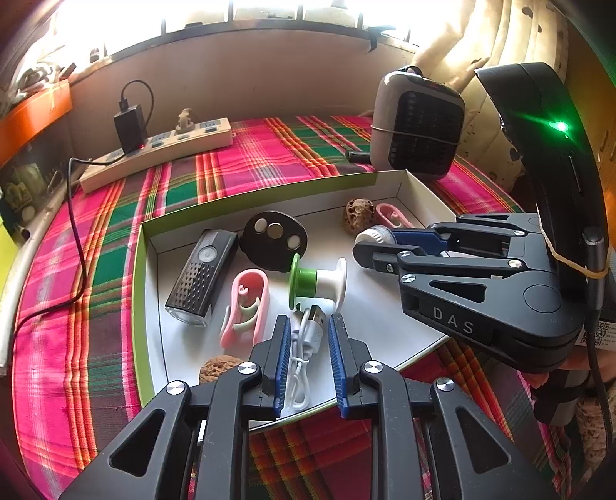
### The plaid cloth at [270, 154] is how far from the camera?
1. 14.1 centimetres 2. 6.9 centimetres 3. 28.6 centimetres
3

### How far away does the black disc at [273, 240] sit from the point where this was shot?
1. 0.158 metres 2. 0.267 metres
1

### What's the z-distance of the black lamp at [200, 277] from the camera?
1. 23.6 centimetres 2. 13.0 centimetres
2

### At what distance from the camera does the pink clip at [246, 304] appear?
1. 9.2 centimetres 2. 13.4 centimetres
2

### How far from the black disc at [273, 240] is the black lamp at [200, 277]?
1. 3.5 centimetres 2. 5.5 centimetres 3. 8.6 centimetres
2

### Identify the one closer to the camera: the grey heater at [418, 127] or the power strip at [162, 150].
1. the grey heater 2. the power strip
1

